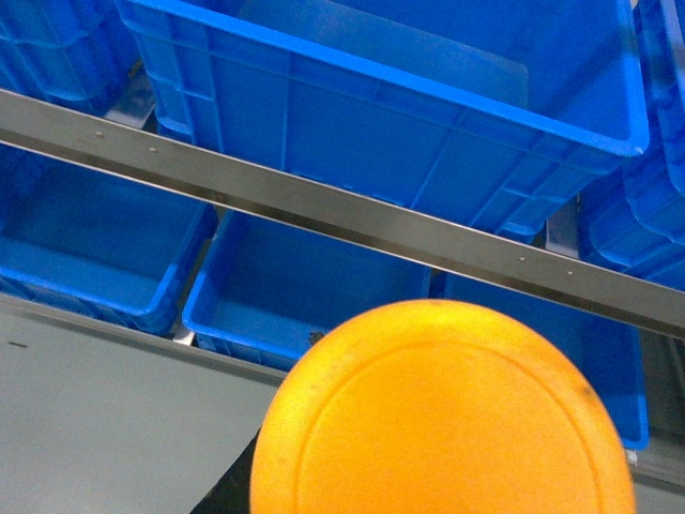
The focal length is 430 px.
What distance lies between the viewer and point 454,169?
14.43 inches

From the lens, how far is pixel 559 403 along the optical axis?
9.0 centimetres

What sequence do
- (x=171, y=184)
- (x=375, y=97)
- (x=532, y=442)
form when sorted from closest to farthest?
(x=532, y=442)
(x=375, y=97)
(x=171, y=184)

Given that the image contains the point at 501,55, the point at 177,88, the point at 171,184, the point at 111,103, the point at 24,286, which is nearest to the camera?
the point at 177,88

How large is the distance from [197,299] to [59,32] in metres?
0.463

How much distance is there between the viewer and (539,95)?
53.7 centimetres

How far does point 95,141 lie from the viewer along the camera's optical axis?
44.7 centimetres

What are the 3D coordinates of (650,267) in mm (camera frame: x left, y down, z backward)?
(-304, -1, -429)

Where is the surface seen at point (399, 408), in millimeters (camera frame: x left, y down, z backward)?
(-11, 29, -89)

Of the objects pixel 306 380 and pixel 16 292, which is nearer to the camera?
pixel 306 380

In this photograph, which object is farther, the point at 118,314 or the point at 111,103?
the point at 118,314

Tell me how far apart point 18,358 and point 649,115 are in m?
1.239

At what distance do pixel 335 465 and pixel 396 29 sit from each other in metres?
0.615

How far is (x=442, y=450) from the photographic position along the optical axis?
8.6 cm

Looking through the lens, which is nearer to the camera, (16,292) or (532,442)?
(532,442)

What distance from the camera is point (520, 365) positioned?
91 mm

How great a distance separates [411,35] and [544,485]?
0.611m

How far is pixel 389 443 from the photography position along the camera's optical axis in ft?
0.285

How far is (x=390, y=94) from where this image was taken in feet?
1.009

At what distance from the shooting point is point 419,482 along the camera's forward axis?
84mm

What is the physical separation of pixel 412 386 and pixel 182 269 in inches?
29.96

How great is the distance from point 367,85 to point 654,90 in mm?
288

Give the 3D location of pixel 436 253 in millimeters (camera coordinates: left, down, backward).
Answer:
(-97, -16, -477)
